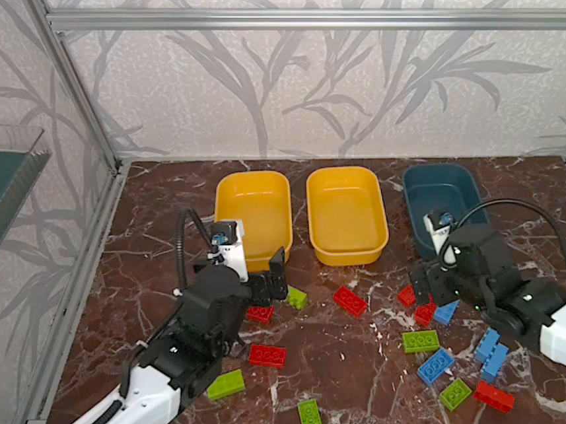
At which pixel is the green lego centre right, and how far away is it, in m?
(414, 343), 0.909 m
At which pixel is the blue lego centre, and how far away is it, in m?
(436, 365), 0.883 m
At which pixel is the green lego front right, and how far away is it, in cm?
(458, 393), 85.1 cm
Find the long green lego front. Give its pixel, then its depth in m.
(312, 420), 0.818 m
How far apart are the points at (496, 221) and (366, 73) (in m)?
0.449
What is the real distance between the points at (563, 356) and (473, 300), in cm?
13.9
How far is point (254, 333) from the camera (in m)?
0.938
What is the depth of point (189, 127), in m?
1.192
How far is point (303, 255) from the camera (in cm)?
105.1
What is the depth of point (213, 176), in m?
1.206
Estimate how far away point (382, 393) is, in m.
0.869
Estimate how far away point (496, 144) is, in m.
1.251
